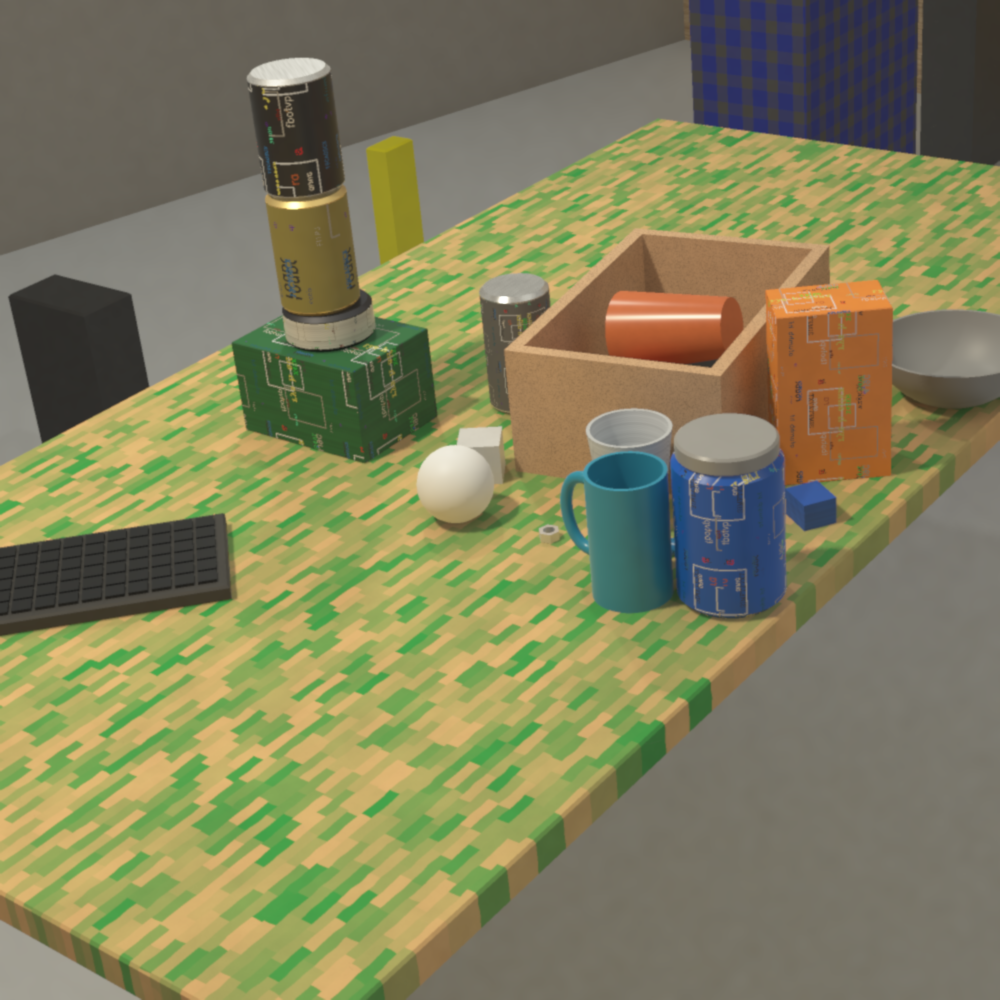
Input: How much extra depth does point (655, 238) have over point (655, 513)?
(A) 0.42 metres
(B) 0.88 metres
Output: A
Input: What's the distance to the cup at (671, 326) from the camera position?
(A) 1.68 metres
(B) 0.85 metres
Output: A
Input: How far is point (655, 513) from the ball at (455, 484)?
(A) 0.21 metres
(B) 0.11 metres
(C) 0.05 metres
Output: A
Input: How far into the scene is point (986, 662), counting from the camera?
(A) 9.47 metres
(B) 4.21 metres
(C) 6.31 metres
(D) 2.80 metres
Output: D
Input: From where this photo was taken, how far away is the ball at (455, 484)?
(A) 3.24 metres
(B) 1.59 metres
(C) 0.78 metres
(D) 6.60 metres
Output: B
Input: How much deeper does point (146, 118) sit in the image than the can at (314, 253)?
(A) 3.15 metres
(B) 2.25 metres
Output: A
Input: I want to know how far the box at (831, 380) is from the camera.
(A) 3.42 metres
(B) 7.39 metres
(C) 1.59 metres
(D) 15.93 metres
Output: C
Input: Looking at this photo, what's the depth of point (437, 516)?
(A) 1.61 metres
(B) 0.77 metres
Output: A
